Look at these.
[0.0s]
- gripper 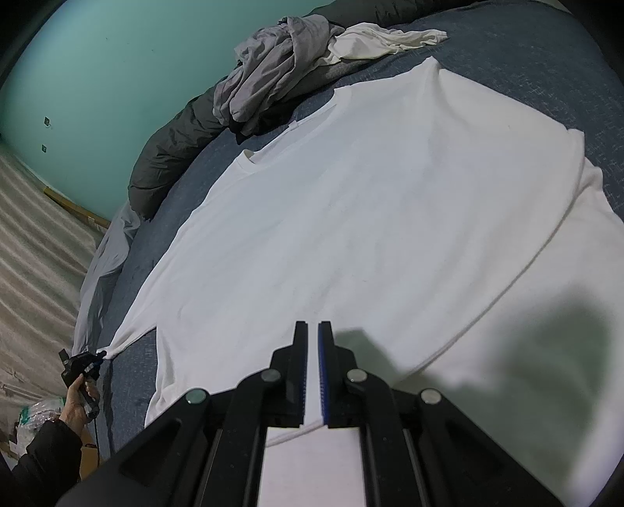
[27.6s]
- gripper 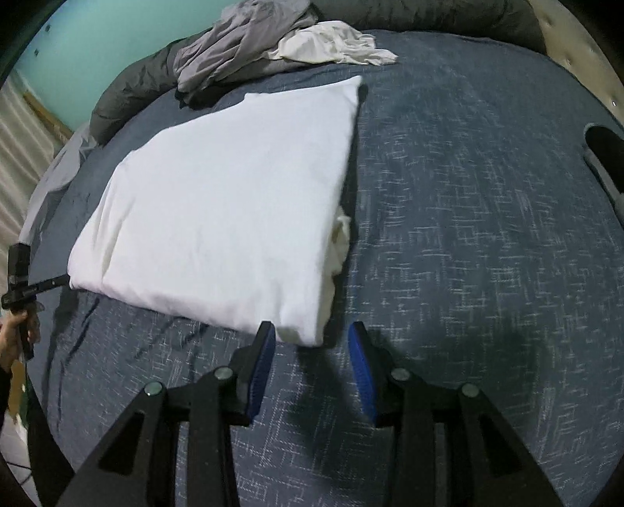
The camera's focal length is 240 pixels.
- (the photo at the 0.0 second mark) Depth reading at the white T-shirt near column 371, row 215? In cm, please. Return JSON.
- {"estimate_cm": 15.9}
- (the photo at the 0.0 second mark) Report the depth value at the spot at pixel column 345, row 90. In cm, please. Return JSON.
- {"estimate_cm": 27.3}
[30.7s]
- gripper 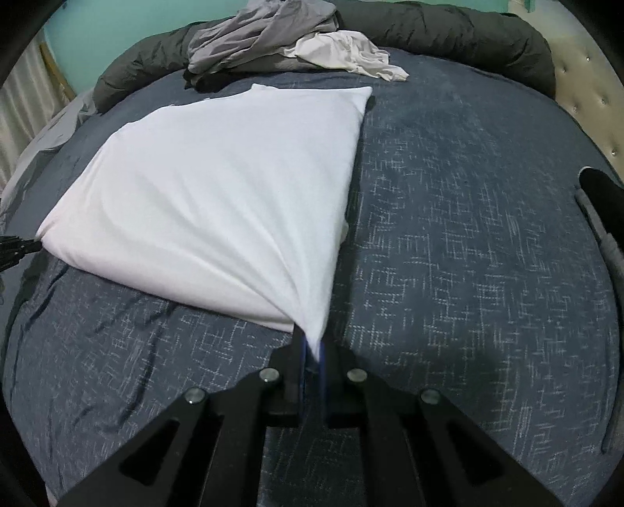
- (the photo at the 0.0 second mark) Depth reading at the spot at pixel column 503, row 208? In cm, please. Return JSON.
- {"estimate_cm": 10.0}
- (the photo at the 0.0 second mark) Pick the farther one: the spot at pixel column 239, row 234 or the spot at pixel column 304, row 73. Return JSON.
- {"estimate": "spot at pixel column 304, row 73"}
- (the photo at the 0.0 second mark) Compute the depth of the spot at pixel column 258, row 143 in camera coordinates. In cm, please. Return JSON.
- {"estimate_cm": 41.2}
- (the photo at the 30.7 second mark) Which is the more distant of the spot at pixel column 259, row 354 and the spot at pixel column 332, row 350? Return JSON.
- {"estimate": "spot at pixel column 259, row 354"}
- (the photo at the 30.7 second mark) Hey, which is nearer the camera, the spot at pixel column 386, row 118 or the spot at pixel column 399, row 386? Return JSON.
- {"estimate": "spot at pixel column 399, row 386"}
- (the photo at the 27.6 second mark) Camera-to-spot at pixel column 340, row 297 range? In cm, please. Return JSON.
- {"estimate_cm": 14.9}
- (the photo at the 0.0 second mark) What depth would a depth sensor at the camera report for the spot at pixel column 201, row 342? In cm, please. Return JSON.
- {"estimate_cm": 21.7}
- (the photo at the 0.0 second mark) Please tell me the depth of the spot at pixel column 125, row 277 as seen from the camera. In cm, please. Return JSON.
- {"estimate_cm": 75.1}
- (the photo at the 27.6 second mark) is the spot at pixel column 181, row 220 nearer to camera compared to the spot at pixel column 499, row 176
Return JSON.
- {"estimate": false}
